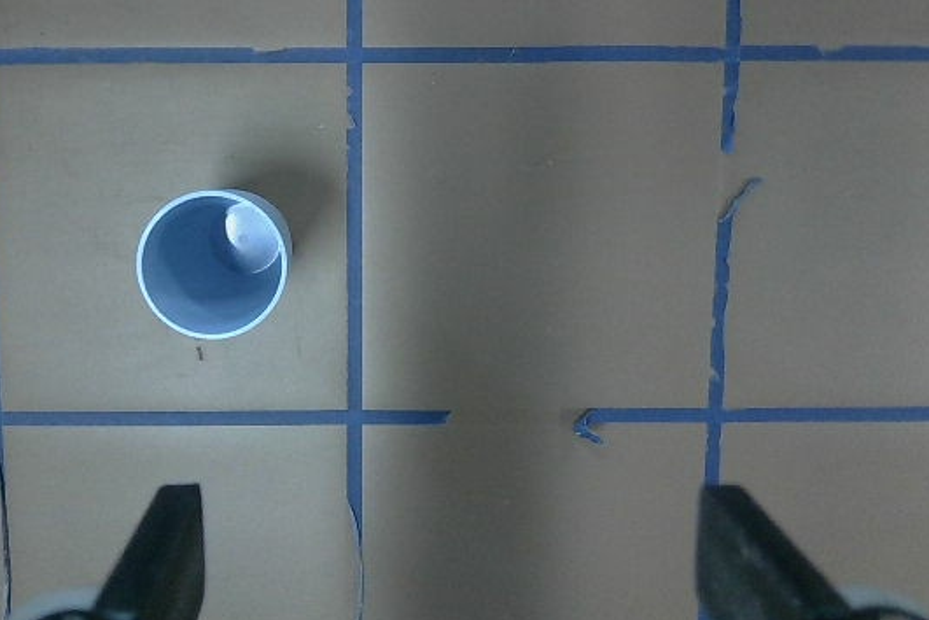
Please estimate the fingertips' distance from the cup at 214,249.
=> 38.8cm.
